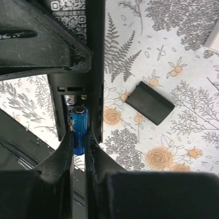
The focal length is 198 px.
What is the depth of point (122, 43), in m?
0.279
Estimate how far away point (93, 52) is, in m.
0.120
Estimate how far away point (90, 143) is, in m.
0.115
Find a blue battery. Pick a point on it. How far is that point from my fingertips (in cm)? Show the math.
Where the fingertips would meet: pixel (79, 136), depth: about 14.9 cm
Blue battery: pixel (79, 128), depth: about 13.4 cm
Forward = object depth - fingertip depth = 13.4 - 14.9 = -1.5 cm
Right of the fingertips: about 0.0 cm
Down from the fingertips: about -0.7 cm
Straight-line distance = sqrt(forward^2 + right^2 + down^2) = sqrt((-1.5)^2 + 0.0^2 + (-0.7)^2) = 1.7 cm
